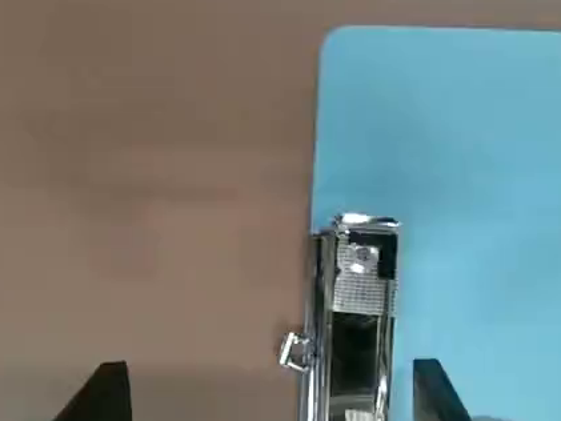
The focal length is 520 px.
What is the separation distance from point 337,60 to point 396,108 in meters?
0.025

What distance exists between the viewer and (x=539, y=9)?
0.509 feet

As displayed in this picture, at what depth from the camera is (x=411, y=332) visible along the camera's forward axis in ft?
0.572

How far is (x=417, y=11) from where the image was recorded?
160 mm

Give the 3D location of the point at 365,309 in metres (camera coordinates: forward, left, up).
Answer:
(0.166, -0.027, -0.032)

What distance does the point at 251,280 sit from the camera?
18.0 cm

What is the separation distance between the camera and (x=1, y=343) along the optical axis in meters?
0.198

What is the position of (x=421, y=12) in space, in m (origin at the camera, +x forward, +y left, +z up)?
(0.160, -0.045, 0.063)

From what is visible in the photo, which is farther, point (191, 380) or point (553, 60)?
point (191, 380)

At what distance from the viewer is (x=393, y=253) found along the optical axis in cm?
16.4

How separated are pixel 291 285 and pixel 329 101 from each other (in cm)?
6.3

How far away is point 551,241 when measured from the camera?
0.164 metres

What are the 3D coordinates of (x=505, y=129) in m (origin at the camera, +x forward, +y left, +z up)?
(0.162, -0.073, 0.026)

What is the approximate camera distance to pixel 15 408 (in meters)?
0.200

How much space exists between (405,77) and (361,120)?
20 mm

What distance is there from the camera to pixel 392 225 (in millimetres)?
166

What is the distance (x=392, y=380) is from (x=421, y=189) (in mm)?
66

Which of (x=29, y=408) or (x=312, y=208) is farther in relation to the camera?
(x=29, y=408)

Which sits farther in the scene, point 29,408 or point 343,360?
point 29,408

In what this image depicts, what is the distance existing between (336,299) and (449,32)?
9.3 centimetres

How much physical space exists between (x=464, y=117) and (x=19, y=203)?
15.9 cm
